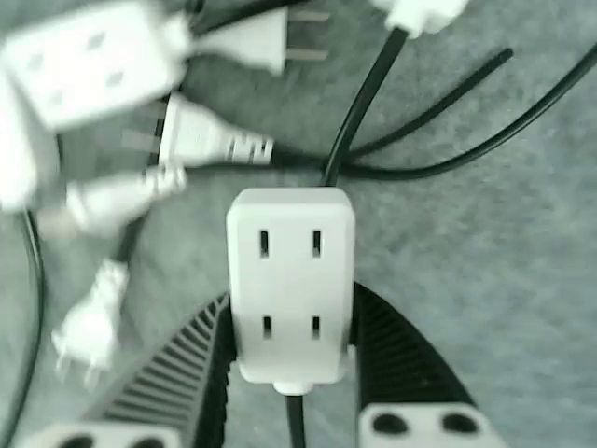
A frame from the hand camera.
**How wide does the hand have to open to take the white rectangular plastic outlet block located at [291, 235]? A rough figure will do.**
I'd say 3 cm.

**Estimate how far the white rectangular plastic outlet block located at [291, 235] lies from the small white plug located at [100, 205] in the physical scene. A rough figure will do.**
~8 cm

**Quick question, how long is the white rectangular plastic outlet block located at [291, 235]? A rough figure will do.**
5 cm.

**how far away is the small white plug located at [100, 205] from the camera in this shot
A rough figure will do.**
Somewhere near 14 cm.

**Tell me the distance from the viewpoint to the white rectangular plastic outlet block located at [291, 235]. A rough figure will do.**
Estimated at 10 cm.

